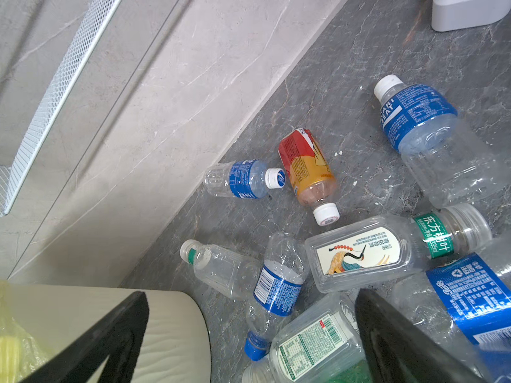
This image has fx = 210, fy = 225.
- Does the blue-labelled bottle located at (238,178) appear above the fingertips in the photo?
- Yes.
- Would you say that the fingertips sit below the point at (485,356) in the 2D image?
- No.
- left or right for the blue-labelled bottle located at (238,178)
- Left.
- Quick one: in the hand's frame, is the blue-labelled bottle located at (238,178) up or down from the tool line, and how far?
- 6.8 cm down.
